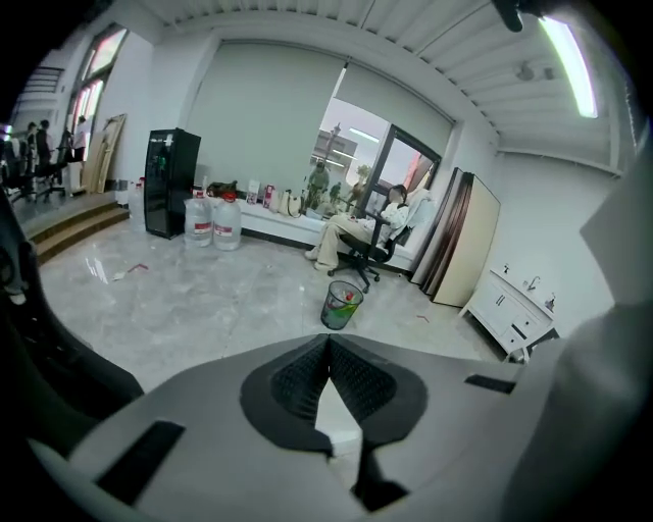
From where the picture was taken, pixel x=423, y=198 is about 134 cm away.
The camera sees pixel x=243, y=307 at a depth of 92 cm.
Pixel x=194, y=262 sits 109 cm from the camera.
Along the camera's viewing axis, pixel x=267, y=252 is 167 cm out.
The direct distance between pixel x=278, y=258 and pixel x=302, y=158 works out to 125 cm.
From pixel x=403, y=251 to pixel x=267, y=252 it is 192 cm.
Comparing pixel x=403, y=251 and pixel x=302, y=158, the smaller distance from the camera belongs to pixel x=302, y=158.
